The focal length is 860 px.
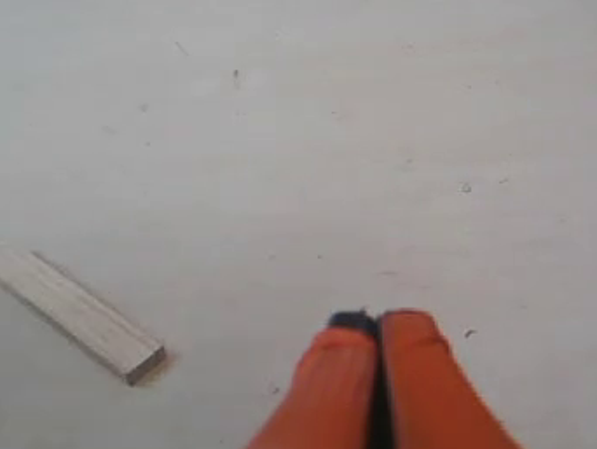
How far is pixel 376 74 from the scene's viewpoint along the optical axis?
0.50m

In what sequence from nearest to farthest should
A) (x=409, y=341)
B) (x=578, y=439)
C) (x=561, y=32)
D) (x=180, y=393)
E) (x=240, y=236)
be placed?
(x=409, y=341) < (x=578, y=439) < (x=180, y=393) < (x=240, y=236) < (x=561, y=32)

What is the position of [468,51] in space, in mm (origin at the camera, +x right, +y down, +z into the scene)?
(102, -104, 506)

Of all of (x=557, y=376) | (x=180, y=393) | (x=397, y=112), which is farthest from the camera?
(x=397, y=112)

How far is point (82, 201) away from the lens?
0.45 m

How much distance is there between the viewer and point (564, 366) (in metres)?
0.32

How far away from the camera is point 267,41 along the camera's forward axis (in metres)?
0.56

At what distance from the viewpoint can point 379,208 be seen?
16.13 inches

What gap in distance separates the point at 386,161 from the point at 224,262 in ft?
0.33

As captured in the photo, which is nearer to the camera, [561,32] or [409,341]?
[409,341]

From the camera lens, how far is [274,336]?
361 mm

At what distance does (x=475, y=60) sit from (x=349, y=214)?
15.1cm

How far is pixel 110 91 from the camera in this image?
533 mm

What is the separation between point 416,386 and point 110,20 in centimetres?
55.8

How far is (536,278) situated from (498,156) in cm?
8.7

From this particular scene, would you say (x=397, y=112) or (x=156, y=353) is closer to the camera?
(x=156, y=353)

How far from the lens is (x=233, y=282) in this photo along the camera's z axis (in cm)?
38.9

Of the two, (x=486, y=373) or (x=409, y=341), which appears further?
(x=486, y=373)

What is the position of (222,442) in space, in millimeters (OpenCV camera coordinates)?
(-27, 78, 326)

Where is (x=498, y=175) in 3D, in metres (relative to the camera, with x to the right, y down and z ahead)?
(0.098, -0.024, 0.414)

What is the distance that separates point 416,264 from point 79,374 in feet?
0.48

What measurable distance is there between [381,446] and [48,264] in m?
0.34

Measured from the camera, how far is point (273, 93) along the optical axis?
50.3 centimetres
